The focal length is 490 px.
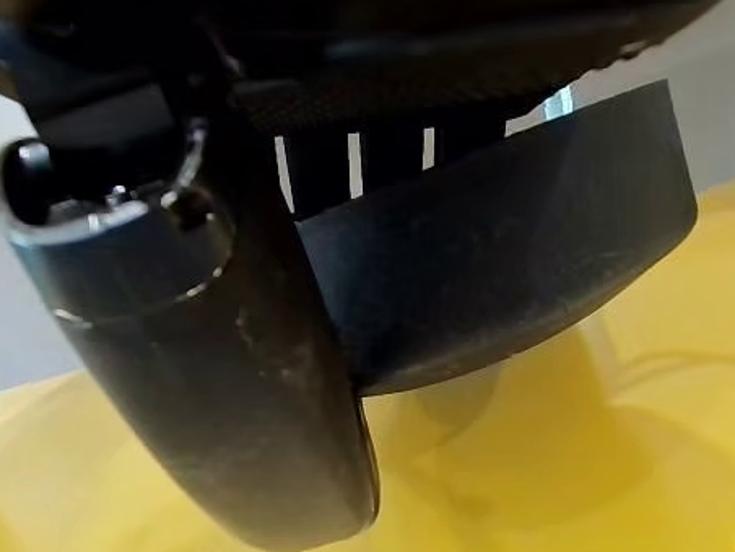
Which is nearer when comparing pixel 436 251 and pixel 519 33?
pixel 519 33

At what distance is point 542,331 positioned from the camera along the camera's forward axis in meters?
0.085

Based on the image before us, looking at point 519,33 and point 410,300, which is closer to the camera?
point 519,33

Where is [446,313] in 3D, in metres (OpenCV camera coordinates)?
(0.013, 0.006, 0.084)

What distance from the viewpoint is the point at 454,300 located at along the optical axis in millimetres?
84

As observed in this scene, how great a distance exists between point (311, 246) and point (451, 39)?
0.142ft

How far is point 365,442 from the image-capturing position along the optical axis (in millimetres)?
82

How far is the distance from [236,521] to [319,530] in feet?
0.047

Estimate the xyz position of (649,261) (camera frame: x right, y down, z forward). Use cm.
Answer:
(5.1, -0.2, 9.3)

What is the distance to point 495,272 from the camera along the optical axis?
0.277 ft

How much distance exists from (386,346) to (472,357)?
15 mm

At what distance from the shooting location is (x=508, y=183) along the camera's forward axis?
0.286 feet

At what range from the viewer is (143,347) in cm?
5.6

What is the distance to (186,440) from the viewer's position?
6.5 centimetres

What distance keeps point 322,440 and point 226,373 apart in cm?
2.0

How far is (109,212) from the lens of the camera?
0.172 feet

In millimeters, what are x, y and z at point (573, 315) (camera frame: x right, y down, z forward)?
(35, 7, 86)

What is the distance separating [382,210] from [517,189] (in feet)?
0.077

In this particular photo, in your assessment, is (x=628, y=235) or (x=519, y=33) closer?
(x=519, y=33)

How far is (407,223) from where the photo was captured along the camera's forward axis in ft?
0.285

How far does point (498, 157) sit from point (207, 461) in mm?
68
